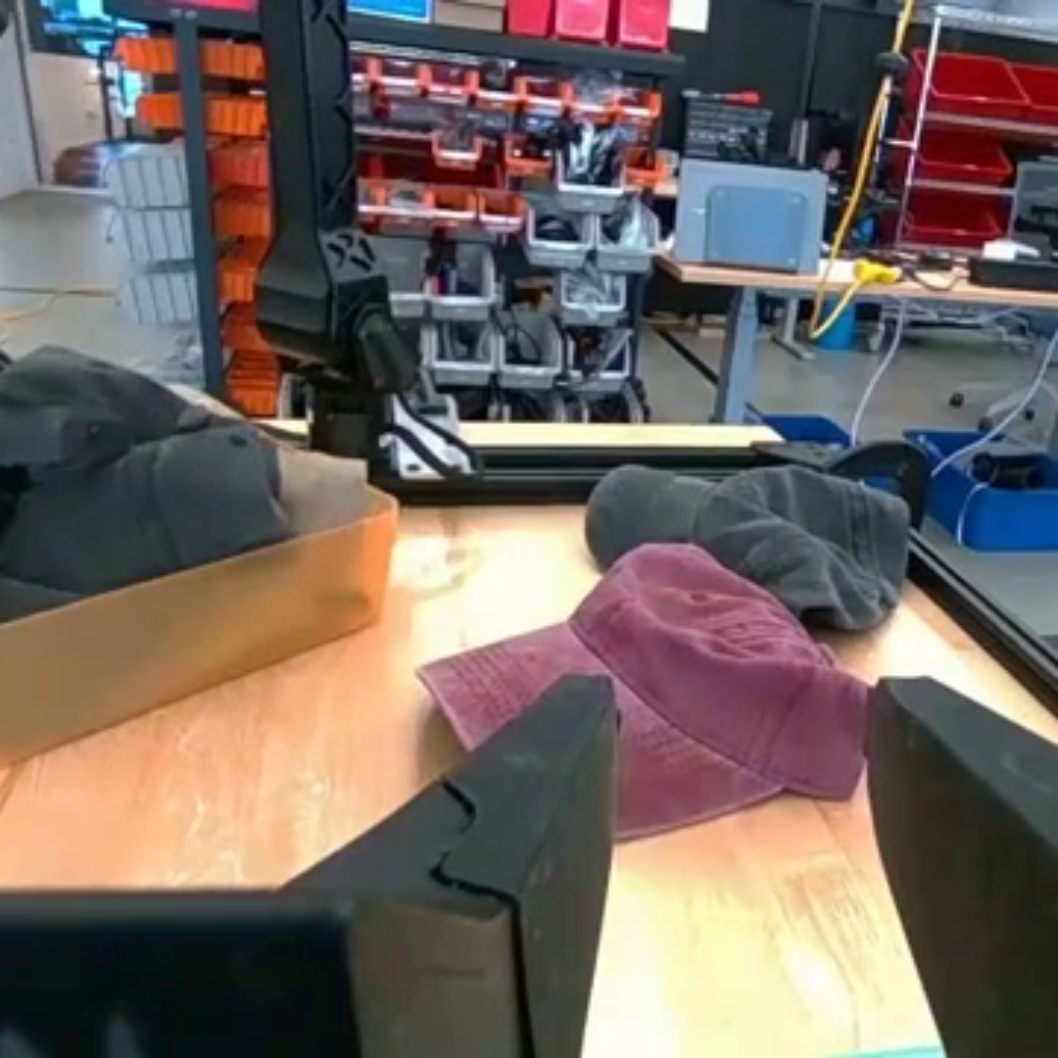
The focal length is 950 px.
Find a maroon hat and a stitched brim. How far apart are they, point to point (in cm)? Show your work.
Maroon hat: at (739, 700), depth ~ 40.3 cm
Stitched brim: at (686, 783), depth ~ 39.4 cm
Difference across the image ~ 4.0 cm
Depth difference = 40.3 - 39.4 = 0.9 cm
Total distance = sqrt(difference across the image**2 + depth difference**2) = sqrt(4.0**2 + 0.9**2) = 4.1 cm
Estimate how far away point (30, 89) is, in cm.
440.6
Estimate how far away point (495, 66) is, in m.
2.064
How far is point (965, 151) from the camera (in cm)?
384.9
